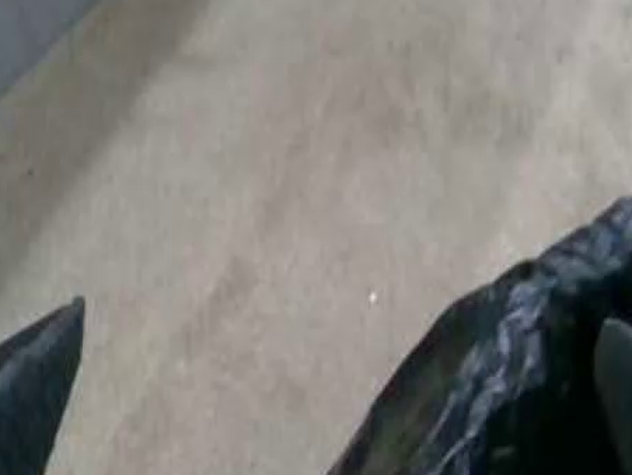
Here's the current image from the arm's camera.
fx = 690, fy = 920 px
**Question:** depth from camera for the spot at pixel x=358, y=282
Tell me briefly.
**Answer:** 529 millimetres, roughly.

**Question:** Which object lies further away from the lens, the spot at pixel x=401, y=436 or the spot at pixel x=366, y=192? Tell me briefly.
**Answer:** The spot at pixel x=366, y=192 is the farther one.

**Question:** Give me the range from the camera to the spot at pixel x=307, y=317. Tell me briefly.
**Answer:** It's about 513 millimetres away.

